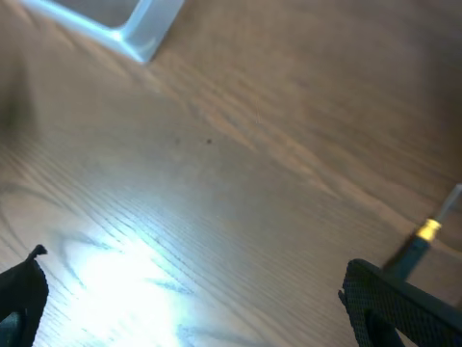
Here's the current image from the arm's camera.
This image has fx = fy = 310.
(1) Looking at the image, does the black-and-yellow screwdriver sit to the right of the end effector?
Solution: Yes.
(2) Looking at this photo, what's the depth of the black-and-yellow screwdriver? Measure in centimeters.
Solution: Around 31.8 cm.
